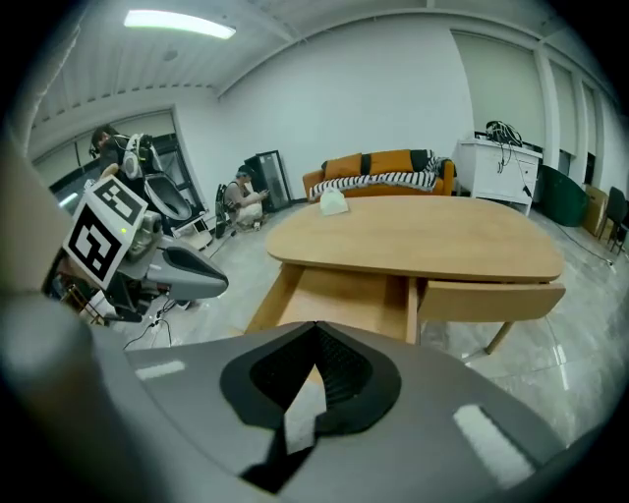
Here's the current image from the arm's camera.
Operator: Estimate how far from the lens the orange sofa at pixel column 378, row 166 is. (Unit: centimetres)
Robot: 158.9 cm
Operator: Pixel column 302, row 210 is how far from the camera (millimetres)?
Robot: 682 mm
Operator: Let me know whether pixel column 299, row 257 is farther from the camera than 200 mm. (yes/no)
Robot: Yes
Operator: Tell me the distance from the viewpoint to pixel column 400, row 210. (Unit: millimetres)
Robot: 463 mm
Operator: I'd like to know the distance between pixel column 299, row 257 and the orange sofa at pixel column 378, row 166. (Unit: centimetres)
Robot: 180.0 cm
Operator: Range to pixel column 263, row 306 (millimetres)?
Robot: 344 mm
